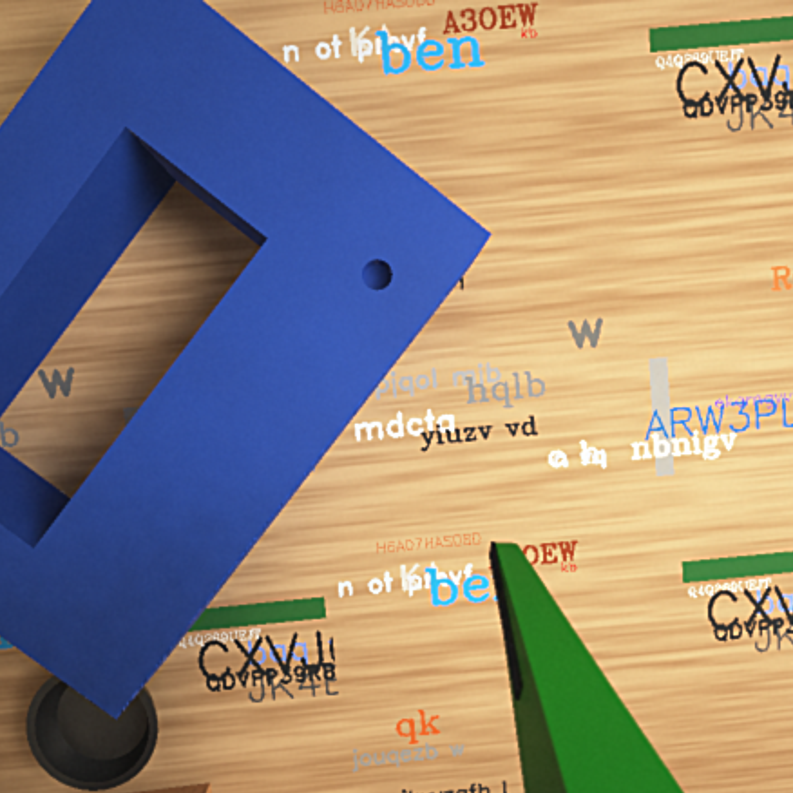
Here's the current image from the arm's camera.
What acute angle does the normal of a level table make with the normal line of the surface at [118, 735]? 0°
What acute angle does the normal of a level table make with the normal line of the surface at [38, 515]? 90°
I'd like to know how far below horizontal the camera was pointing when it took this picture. 88°
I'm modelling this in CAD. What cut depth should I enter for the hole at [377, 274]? 0.7 cm
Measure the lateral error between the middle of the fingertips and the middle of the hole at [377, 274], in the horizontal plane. 7.6 cm
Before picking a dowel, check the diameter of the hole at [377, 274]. 1.0 cm
